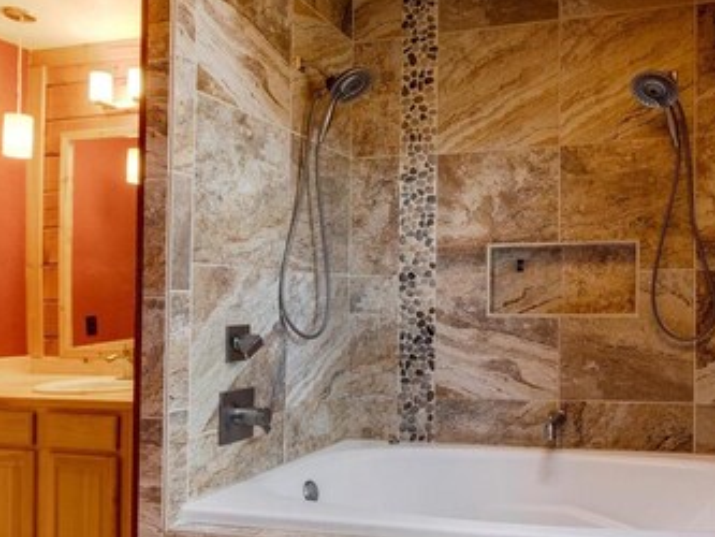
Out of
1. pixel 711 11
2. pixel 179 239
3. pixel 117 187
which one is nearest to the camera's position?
pixel 179 239

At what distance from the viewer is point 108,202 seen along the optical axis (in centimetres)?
352

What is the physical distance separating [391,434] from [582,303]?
91 cm

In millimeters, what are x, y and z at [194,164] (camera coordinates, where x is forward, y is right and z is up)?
(2134, -453, 291)

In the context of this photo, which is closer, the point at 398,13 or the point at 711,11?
the point at 711,11

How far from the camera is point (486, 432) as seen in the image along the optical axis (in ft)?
8.89

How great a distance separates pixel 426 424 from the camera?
111 inches

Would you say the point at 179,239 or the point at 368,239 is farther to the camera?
the point at 368,239

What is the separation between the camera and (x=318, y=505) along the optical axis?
1.97 meters

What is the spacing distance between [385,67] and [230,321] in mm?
1289

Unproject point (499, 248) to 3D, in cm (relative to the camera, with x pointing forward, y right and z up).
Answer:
(274, 55, 8)

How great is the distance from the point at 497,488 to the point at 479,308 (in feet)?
2.21

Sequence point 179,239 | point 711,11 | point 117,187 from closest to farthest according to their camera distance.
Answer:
point 179,239 → point 711,11 → point 117,187

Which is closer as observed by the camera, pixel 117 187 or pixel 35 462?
pixel 35 462

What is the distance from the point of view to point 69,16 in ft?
10.9

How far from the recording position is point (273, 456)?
247 centimetres

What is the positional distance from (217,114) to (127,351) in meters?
1.53

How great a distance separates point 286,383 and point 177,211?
30.7 inches

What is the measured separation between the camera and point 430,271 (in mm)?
2844

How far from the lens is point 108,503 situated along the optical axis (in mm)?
2654

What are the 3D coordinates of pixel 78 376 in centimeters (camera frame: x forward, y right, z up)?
(348, -127, -50)

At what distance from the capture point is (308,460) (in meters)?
2.54

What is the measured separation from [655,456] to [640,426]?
0.14m
